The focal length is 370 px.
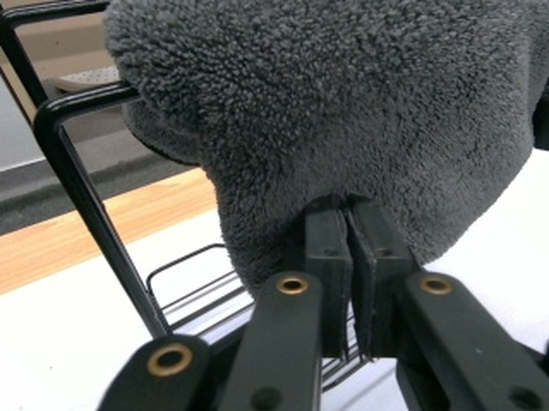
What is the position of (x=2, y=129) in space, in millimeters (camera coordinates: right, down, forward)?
(-821, -231, 1191)

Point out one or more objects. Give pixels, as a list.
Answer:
- sock (343, 110)

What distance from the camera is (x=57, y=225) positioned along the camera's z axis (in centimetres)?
41.9

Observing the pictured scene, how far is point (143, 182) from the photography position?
4.423 ft

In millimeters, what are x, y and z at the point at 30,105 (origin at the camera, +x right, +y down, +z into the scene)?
(-747, -308, 1200)

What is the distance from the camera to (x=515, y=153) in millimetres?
127

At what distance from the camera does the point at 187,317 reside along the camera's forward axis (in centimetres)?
32.4

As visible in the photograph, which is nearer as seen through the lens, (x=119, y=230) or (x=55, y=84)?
(x=119, y=230)

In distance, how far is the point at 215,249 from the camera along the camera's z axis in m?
0.377

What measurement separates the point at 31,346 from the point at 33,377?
2.7 cm

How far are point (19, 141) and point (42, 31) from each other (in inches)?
13.68

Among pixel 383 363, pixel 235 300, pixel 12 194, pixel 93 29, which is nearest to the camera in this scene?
pixel 383 363

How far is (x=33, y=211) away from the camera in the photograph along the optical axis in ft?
4.107

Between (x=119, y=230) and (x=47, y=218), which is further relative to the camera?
(x=47, y=218)

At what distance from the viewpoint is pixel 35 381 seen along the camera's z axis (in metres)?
0.291

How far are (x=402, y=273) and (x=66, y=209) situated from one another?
4.497 ft

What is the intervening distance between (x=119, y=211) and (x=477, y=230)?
0.401 m

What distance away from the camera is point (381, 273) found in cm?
7.5
